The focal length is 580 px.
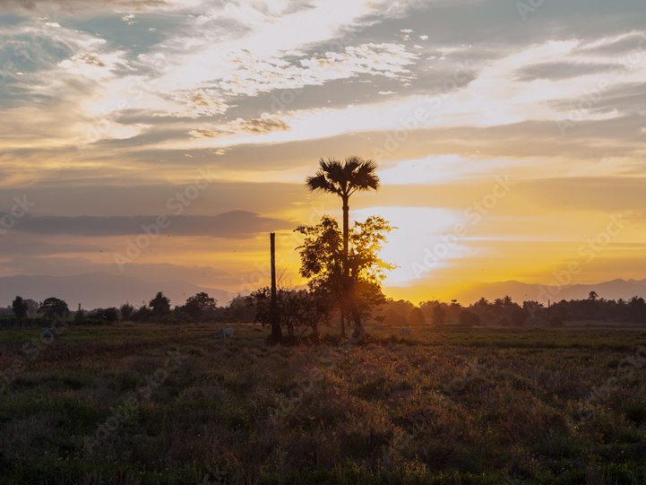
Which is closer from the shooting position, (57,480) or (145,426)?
(57,480)

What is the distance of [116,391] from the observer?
1715 centimetres

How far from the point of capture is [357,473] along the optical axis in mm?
8438

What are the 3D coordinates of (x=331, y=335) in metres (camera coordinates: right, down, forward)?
(0.72, 7.93, 49.17)

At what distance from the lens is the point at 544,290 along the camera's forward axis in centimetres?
5280

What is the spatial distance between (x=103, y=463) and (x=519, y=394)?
1057 centimetres

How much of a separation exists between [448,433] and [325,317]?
3976cm

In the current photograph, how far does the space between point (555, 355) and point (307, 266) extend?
76.3 ft

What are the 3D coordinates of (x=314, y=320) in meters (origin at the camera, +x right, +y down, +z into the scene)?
(-0.70, 6.47, 47.98)

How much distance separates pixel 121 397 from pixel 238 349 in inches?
749

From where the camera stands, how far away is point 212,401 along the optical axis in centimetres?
1427

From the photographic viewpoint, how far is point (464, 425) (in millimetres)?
11590

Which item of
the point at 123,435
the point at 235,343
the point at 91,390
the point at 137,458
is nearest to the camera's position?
the point at 137,458

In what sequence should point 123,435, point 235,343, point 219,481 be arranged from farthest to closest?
point 235,343 > point 123,435 > point 219,481

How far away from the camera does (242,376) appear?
19.8 metres

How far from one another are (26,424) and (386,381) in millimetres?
9699

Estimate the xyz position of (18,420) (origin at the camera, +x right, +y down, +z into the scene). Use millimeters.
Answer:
(-6378, 3758, 12595)

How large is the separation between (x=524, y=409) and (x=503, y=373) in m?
7.83

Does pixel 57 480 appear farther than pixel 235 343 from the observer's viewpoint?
No

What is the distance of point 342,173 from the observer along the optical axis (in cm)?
4219

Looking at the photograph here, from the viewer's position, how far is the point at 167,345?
36.6 metres

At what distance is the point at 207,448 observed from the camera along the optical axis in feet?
32.4

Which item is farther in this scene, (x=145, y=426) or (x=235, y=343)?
(x=235, y=343)
